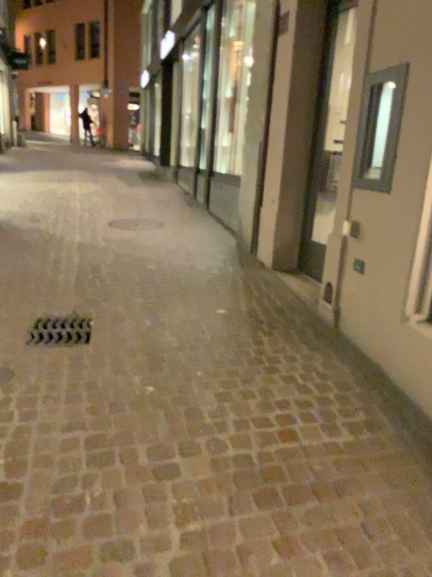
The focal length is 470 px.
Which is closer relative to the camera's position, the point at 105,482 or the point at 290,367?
the point at 105,482

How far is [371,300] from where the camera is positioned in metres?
2.77

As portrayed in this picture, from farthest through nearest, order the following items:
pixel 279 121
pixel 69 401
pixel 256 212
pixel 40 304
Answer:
pixel 256 212, pixel 279 121, pixel 40 304, pixel 69 401

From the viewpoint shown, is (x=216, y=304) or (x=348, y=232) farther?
(x=216, y=304)

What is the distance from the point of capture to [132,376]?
244 cm

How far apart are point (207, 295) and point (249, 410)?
150 cm

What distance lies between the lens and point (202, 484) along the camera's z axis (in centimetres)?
175

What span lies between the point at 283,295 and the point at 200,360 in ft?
4.20

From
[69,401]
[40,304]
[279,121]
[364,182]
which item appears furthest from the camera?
[279,121]

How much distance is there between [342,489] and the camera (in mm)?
1759

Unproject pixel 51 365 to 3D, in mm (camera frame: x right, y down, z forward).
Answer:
(-872, 442, 2516)

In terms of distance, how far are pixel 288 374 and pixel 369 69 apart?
1823 mm

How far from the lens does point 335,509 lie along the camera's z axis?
1.66 meters

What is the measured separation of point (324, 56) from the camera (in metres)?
4.08

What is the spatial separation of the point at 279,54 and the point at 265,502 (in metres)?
3.72

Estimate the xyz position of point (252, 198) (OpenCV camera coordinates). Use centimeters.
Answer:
(39, -88, 495)

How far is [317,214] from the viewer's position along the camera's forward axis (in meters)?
4.49

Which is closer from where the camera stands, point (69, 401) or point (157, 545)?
point (157, 545)

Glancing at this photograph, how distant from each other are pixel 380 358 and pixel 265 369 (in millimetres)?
660

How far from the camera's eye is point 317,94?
4156mm

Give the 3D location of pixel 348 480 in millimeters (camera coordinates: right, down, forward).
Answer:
(512, 757, 1805)

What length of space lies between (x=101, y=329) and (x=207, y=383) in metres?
0.91

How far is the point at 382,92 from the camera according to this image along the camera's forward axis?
8.81ft
